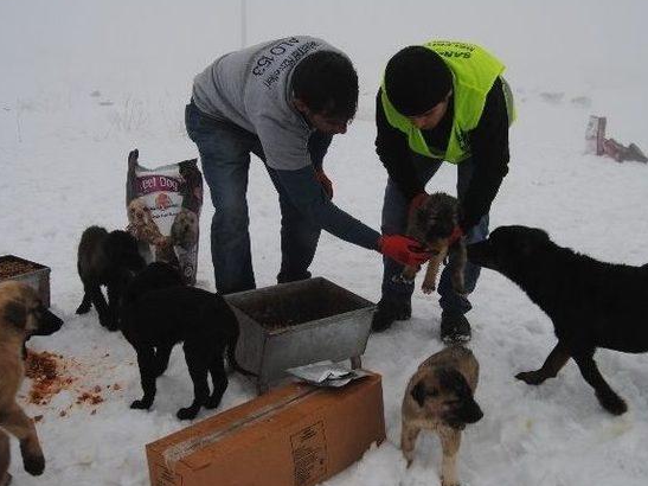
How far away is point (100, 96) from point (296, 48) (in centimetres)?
1910

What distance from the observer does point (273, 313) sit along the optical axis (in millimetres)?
3949

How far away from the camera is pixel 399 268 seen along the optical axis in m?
4.48

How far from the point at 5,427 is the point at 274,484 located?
1263mm

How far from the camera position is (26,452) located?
9.02 ft

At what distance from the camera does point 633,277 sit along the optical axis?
3.22m

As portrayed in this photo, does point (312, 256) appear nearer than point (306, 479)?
No

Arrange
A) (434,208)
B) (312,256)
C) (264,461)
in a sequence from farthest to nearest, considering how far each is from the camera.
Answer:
(312,256) > (434,208) > (264,461)

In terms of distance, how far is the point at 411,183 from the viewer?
13.1ft

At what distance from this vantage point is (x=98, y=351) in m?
4.13

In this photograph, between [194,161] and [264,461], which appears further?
[194,161]

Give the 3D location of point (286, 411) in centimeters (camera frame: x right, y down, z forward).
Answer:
(-18, 82, 280)

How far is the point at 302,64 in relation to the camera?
3.16 metres

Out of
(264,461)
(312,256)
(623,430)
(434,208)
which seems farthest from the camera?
(312,256)

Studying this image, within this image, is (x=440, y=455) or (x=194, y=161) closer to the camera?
(x=440, y=455)

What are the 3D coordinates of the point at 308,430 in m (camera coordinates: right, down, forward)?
(-0.07, 0.89, 2.76)

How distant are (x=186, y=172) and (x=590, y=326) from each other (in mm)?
3373

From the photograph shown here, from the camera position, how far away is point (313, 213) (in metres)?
3.61

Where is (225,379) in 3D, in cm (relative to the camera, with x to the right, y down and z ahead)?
(-57, 79, 337)

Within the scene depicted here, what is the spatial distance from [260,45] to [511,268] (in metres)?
2.23

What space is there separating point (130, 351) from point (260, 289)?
1065mm

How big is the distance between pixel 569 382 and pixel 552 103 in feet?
79.5

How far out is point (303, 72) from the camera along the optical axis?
10.1ft
